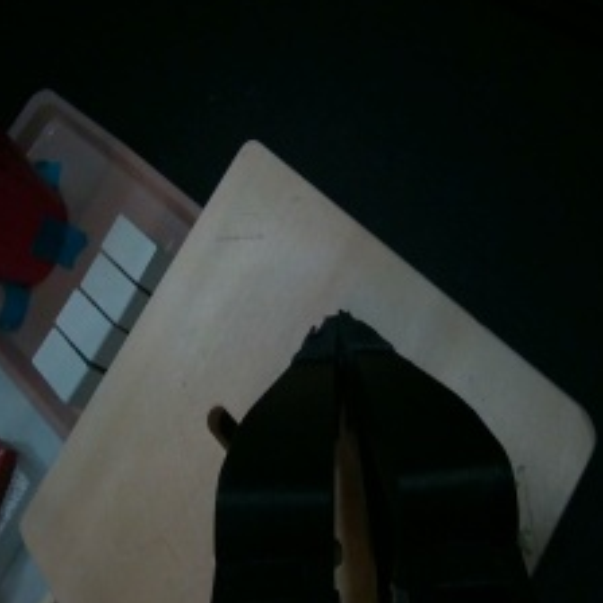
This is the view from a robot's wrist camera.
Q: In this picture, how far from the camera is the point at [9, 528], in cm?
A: 27.3
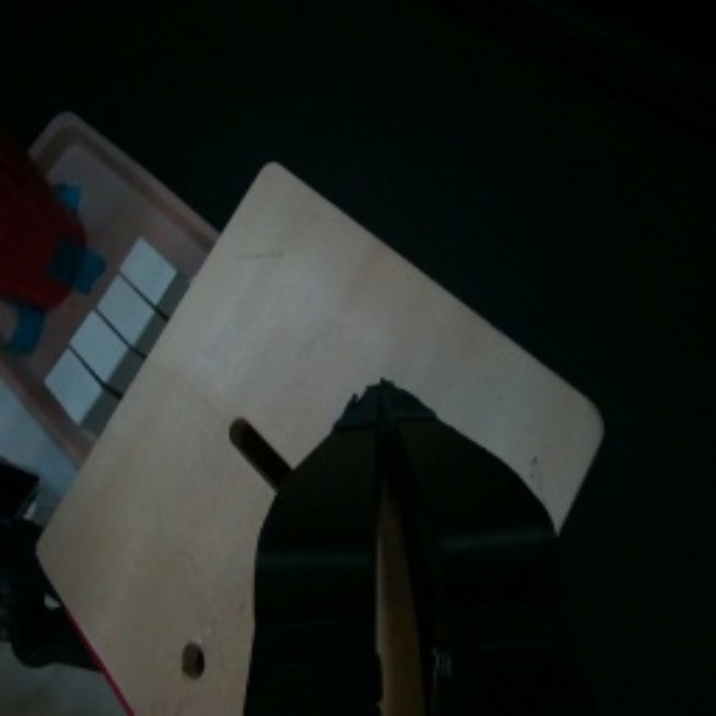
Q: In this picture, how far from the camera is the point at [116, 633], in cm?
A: 14.6
